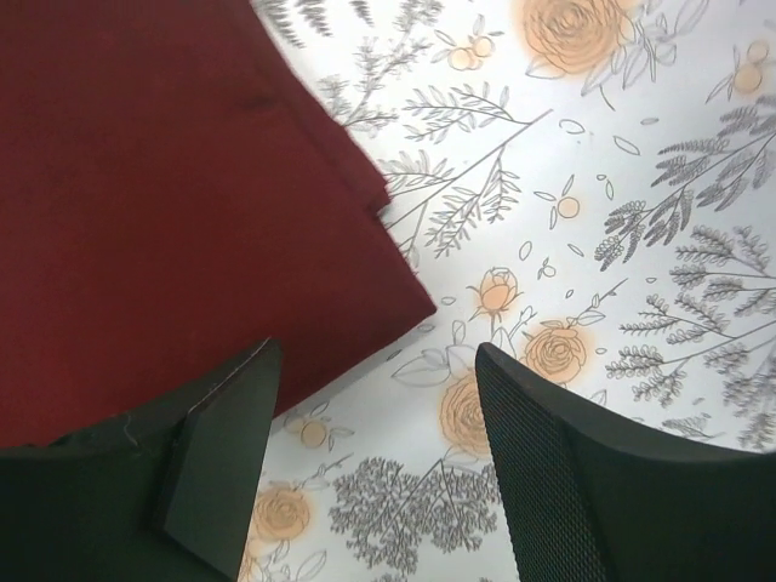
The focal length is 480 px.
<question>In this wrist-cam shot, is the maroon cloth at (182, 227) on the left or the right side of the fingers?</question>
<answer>left</answer>
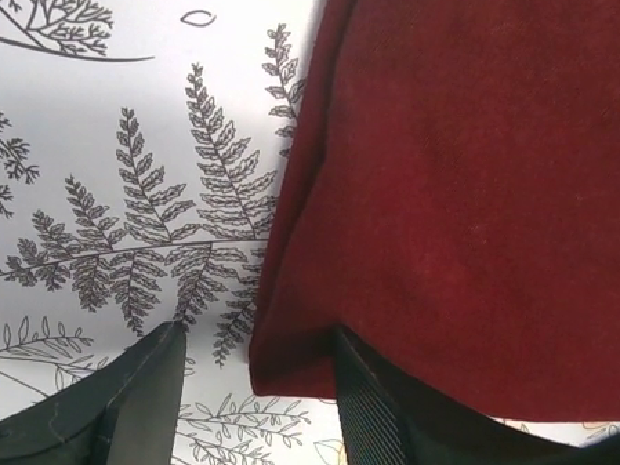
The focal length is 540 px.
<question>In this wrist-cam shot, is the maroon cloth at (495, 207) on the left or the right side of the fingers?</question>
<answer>right</answer>
